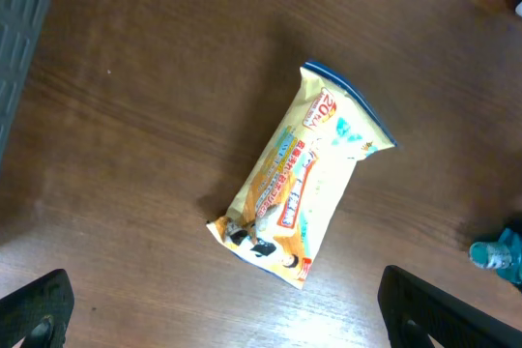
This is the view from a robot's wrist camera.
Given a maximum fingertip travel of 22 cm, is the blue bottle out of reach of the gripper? Yes.
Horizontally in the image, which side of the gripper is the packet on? Right.
